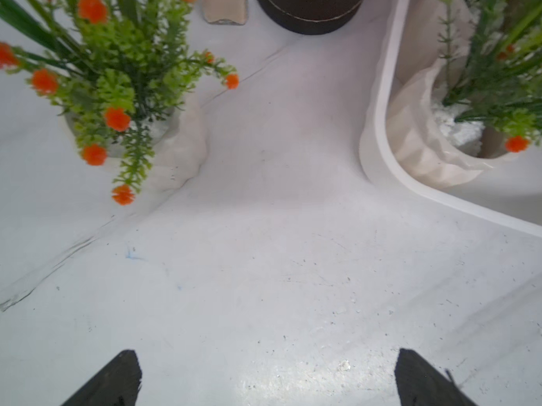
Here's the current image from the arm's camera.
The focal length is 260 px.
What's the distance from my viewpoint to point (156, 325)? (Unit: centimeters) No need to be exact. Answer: The depth is 23 centimeters.
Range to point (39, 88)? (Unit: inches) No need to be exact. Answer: It's 4 inches away.
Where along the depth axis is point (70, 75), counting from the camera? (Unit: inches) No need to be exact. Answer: About 4 inches.
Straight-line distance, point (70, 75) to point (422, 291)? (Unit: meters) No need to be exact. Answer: Around 0.31 meters, point to point.
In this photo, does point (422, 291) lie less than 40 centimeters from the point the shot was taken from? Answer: Yep.
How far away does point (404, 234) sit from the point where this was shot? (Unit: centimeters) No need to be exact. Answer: Close to 26 centimeters.
